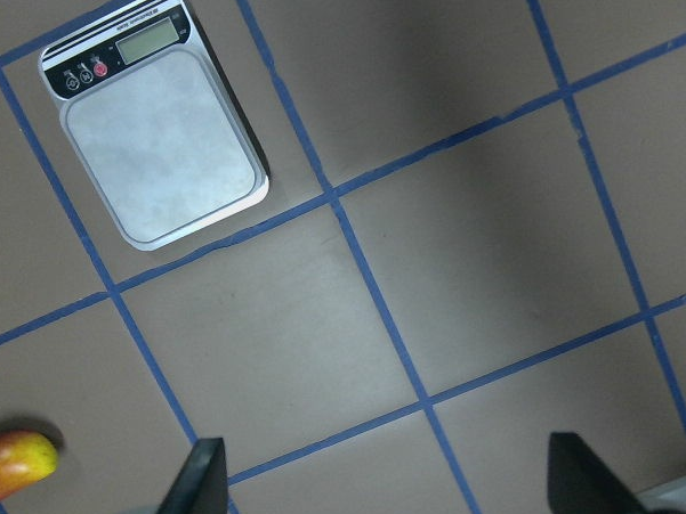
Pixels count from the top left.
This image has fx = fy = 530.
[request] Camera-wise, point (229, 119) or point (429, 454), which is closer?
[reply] Point (229, 119) sits closer.
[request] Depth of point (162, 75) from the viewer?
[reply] Around 463 mm.
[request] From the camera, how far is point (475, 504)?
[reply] 573 mm.
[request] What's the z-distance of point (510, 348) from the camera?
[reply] Close to 542 mm.
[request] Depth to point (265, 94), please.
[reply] Its depth is about 500 mm.
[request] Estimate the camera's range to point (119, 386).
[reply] I'd estimate 554 mm.
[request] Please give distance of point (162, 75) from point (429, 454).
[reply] It's about 457 mm.
